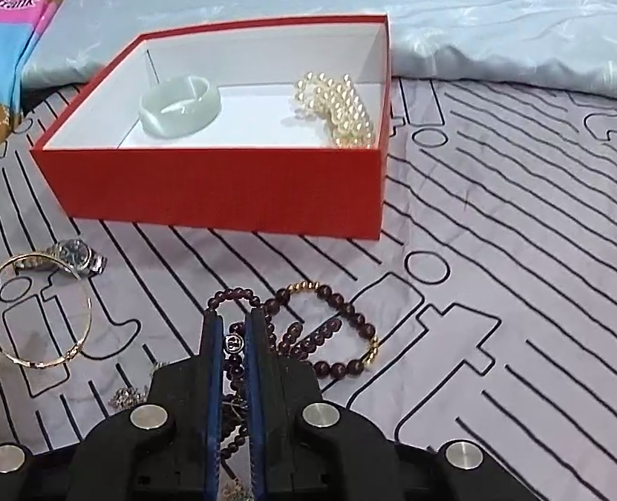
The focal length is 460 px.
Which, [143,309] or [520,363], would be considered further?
[143,309]

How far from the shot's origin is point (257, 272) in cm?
26.0

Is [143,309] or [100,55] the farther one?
[100,55]

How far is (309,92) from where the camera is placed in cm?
34.1

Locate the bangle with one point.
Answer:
(44,312)

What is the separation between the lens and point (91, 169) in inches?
10.37

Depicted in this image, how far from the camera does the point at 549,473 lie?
172mm

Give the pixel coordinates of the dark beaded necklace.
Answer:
(233, 301)

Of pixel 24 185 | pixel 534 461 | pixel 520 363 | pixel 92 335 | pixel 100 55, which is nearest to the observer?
pixel 534 461

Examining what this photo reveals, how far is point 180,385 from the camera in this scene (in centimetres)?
8.4

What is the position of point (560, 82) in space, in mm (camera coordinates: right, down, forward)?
(225, -138, 338)

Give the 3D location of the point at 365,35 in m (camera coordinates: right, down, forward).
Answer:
(0.052, -0.174, 0.348)

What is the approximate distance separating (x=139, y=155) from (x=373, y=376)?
17.4 cm

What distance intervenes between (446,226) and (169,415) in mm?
227

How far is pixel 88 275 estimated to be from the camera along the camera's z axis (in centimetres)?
27.4

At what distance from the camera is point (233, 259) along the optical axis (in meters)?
0.269

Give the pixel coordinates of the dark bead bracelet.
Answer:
[333,327]

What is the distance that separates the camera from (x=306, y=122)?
0.353 metres

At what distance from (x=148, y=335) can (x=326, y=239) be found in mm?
116

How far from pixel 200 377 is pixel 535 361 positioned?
185 mm
